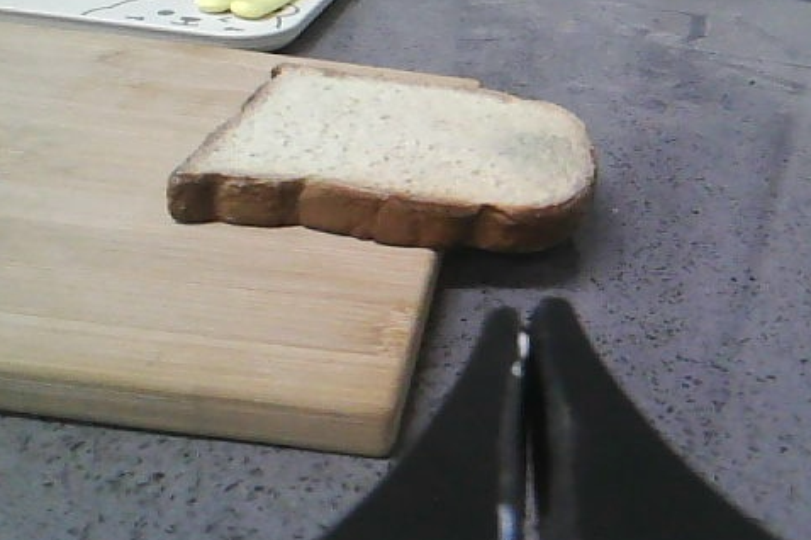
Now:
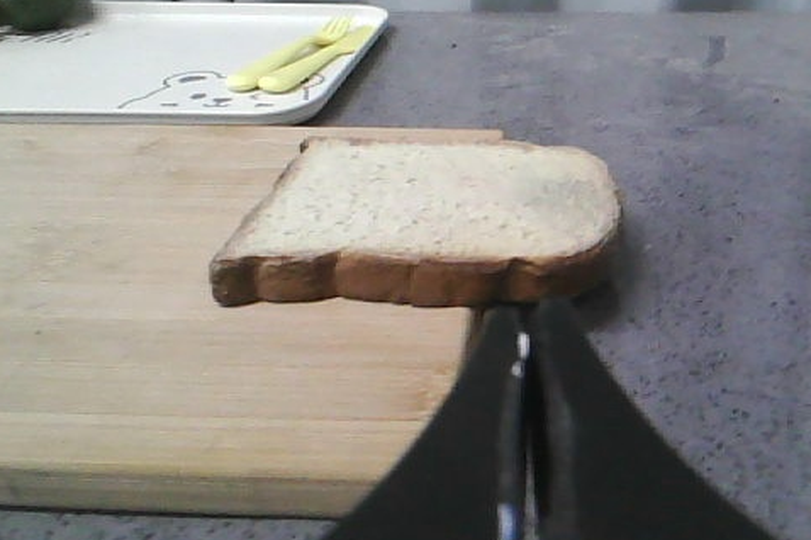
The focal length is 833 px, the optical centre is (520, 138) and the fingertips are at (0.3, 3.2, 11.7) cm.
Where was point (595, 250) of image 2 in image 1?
[567, 205]
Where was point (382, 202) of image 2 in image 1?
[354, 136]
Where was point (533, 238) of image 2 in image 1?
[505, 187]
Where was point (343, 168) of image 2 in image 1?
[315, 98]
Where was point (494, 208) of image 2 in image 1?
[468, 153]
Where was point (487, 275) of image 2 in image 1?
[456, 219]
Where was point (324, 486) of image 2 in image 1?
[270, 410]
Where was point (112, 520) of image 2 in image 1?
[40, 425]
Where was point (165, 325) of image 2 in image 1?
[115, 234]
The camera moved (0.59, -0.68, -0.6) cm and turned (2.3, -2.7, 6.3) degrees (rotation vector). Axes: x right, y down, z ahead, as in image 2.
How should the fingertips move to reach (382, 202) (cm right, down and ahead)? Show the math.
Same point in image 1: (354, 136)
Lens distortion: small
Without the rotation = (354, 136) rotated by (-2.3, 2.7, -6.3) degrees = (397, 185)
Parallax in y = 185 − 202 = -17 px
Pixels from centre = 185 − 138 = 47 px
Depth = (focal length × move down − pixels from centre × move ahead) / parallax = (833 × (-0.68) − 47 × (-0.6)) / (-17) = (-566.44 − (-28.2)) / (-17) = -538.24 / (-17) = 31.7 cm
Right of the camera = (x − centre x) × depth / focal length = (382 − 520) × 31.7 / 833 = -5.3 cm
Down from the camera = (y − centre y) × depth / focal length = (202 − 138) × 31.7 / 833 = 2.4 cm
From the fingertips = (right, down, depth) − fingertips = (-5.3, 2.4, 31.7) − (0.3, 3.2, 11.7) = (-5.6, -0.8, 20.0) cm
Between the fingers? no
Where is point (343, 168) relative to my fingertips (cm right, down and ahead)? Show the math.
Same point in image 1: (315, 98)
Lens distortion: small
Without the rotation = (315, 98) rotated by (-2.3, 2.7, -6.3) degrees = (355, 152)
Parallax in y = 152 − 168 = -16 px
Pixels from centre = 152 − 138 = 14 px
Depth = (focal length × move down − pixels from centre × move ahead) / parallax = (833 × (-0.68) − 14 × (-0.6)) / (-16) = (-566.44 − (-8.4)) / (-16) = -558.04 / (-16) = 34.9 cm
Right of the camera = (x − centre x) × depth / focal length = (343 − 520) × 34.9 / 833 = -7.4 cm
Down from the camera = (y − centre y) × depth / focal length = (168 − 138) × 34.9 / 833 = 1.3 cm
From the fingertips = (right, down, depth) − fingertips = (-7.4, 1.3, 34.9) − (0.3, 3.2, 11.7) = (-7.7, -1.9, 23.2) cm
Between the fingers? no
